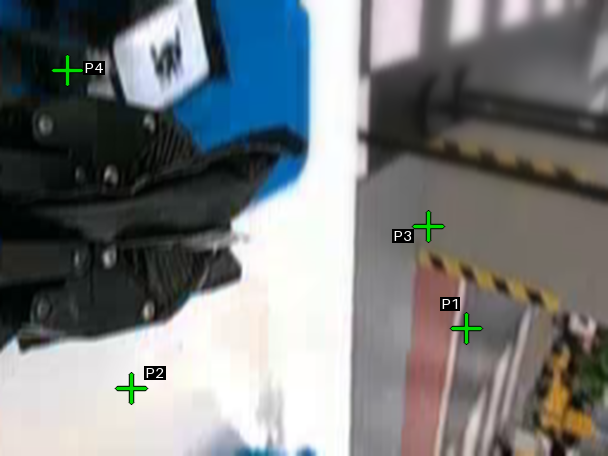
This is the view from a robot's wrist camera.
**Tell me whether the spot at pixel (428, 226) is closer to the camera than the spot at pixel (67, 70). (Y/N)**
N

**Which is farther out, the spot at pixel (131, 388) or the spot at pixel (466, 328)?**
spot at pixel (466, 328)

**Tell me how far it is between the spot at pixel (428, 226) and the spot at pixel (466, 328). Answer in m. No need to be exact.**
1.8

